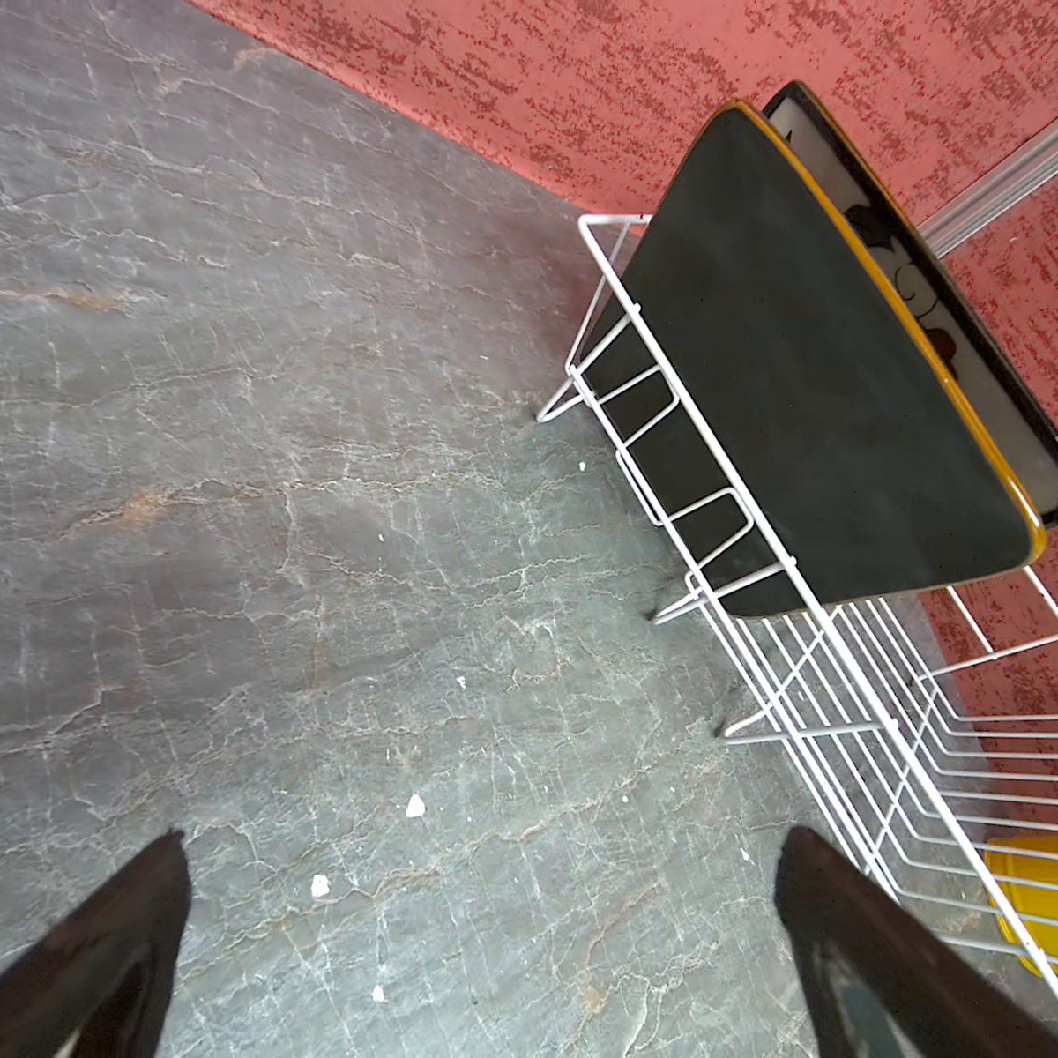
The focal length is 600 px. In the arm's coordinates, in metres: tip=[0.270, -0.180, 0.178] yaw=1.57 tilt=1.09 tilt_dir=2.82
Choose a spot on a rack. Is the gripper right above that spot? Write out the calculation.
Rack: pixel (927, 784)
Going straight down, the gripper lands at: (238, 890)
Gap right in the image ≈ 0.282 m
Gap up in the image ≈ 0.037 m
Image right, in the arm's axes = (cos(yaw), sin(yaw)) = (cos(1.57), sin(1.57)) = (0.001, 1.000)
Image up, in the arm's axes = (-sin(yaw), cos(yaw)) = (-1.000, 0.001)
Move = gap right × image right + gap up × image up = 0.282 × (0.001, 1.000) + 0.037 × (-1.000, 0.001) = (-0.037, 0.282) m
New position = tip + move = (0.270, -0.180) + (-0.037, 0.282) = (0.233, 0.102) m
Length of the move = √((-0.037)² + 0.282²) = 0.284 m
Lined up (within 0.02 m)? 0.284 ≥ 0.02, so no
